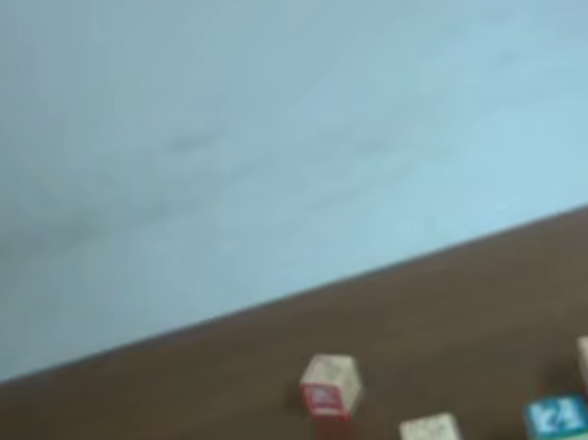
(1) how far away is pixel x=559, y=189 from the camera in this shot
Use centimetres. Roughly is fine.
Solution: ~65 centimetres.
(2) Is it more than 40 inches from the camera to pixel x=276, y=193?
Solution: No.
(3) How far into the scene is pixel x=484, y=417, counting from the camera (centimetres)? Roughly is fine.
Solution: ~45 centimetres.
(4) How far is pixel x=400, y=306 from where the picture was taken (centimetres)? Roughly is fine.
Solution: ~59 centimetres.
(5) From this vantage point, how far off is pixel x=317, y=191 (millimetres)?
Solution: ~621 millimetres.
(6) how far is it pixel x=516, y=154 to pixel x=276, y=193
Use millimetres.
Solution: ~220 millimetres.
